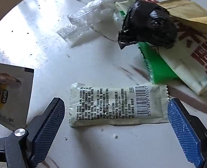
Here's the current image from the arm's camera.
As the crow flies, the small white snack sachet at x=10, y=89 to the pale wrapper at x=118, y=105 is 88 mm.
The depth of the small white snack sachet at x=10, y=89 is 112 mm.
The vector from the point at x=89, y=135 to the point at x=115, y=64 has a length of 67 mm.
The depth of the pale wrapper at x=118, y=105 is 122 mm.
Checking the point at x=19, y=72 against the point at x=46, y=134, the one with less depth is the point at x=46, y=134.
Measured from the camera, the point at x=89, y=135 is 118 mm away.
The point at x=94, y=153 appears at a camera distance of 111 mm.
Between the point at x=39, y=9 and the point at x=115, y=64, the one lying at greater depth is the point at x=39, y=9.
